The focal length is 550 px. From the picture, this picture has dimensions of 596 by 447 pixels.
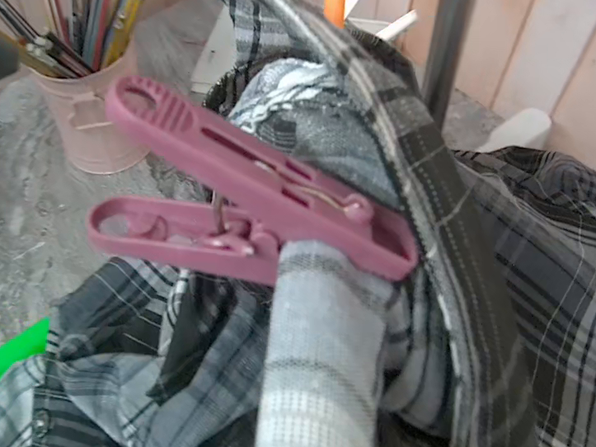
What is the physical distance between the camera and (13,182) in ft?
1.84

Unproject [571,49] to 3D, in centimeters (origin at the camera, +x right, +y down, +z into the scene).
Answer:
(27.3, -16.3, 55.4)

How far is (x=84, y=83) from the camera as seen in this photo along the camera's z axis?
485 mm

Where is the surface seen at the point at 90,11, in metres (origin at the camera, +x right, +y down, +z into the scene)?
(-0.194, -0.184, 0.510)

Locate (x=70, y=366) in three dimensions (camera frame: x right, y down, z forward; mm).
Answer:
(-115, 67, 279)

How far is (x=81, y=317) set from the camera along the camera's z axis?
30.0cm

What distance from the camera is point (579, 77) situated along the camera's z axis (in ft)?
1.84

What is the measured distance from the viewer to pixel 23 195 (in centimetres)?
55.1

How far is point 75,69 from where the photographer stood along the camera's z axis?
47.5 centimetres

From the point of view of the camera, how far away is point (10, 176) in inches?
22.23

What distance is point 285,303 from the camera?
0.295ft

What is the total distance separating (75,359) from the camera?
11.12 inches
